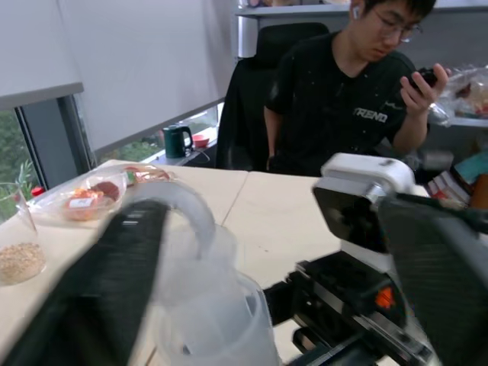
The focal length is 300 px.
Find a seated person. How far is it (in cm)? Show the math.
Position in the image: (359, 91)
Edge pixels: (268, 93), (446, 80)
Apparent span = sqrt((446 - 268)**2 + (93 - 80)**2) = 178 px
Physical span ~ 47.7 cm
Depth = focal length * physical span / apparent span = 300 * 47.7 / 178 = 80.4 cm
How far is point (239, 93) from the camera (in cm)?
113.5
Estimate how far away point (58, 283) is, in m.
0.06
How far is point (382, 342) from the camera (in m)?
0.14
